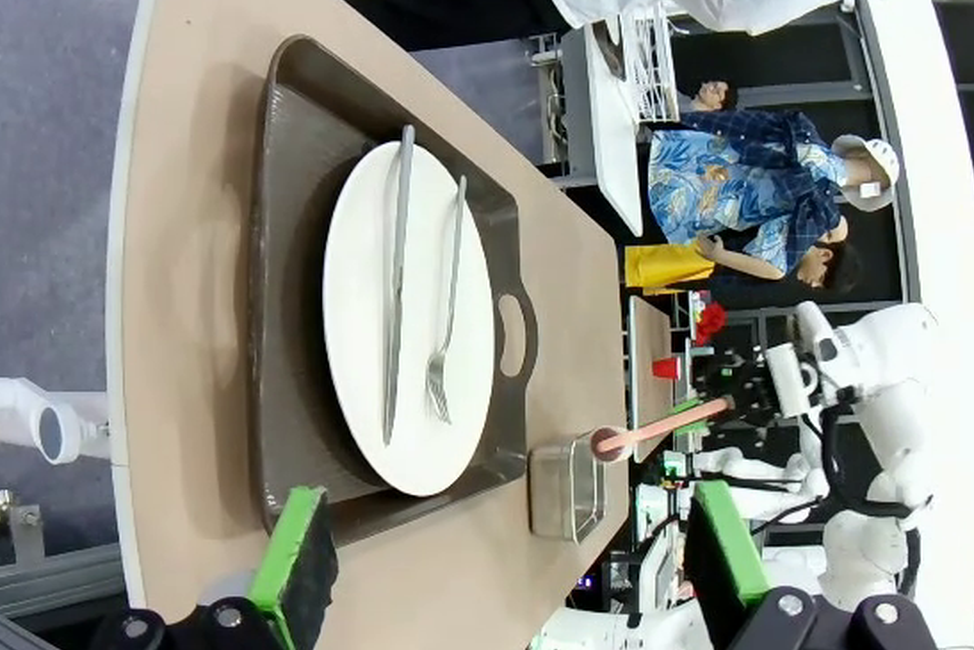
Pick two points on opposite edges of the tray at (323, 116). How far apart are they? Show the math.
Real span ≈ 28.5 cm
Opposite edges: (390, 99), (394, 527)
Span in pixels = √((394 − 390)² + (527 − 99)²) = 428 px
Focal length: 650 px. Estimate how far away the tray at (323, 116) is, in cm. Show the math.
Depth = focal length × real span / span in pixels = 650 × 28.5 / 428 = 43.3 cm
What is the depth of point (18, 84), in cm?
87.5
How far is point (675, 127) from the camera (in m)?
2.044
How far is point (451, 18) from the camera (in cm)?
120.3
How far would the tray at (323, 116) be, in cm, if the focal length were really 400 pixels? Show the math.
Depth = focal length × real span / span in pixels = 400 × 28.5 / 428 = 26.6 cm
